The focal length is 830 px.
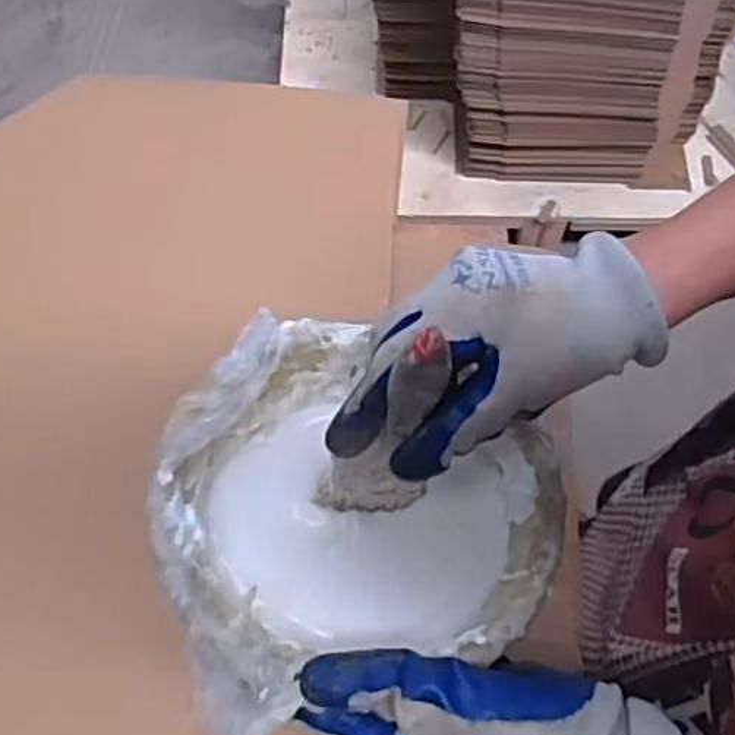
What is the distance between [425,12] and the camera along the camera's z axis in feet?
4.519

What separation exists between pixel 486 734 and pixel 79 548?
39.7 centimetres

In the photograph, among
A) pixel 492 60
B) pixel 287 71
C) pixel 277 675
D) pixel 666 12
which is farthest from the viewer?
pixel 287 71

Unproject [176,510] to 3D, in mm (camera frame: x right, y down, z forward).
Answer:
(-87, 65, 393)

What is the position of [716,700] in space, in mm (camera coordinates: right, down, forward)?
(197, 187, 471)

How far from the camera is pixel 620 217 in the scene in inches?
58.76

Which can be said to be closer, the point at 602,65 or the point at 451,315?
the point at 451,315

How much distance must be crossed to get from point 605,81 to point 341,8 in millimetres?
695

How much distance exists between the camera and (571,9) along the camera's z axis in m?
1.137

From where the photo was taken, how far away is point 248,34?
189.4 cm

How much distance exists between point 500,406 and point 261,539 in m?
0.149

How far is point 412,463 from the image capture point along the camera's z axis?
1.211ft

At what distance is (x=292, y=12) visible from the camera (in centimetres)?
168.3

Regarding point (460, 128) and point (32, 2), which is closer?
point (460, 128)

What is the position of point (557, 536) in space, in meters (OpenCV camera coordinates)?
(0.090, 0.079, 0.393)

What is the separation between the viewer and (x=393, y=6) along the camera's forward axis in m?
1.371

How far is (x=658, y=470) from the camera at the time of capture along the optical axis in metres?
0.680

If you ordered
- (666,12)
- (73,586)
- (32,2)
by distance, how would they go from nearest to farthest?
(73,586)
(666,12)
(32,2)

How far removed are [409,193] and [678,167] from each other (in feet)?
1.672

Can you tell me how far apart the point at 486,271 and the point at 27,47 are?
1.817 meters

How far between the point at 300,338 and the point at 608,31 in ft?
3.086

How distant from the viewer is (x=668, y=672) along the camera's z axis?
52.3 centimetres

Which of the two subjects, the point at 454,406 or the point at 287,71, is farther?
the point at 287,71
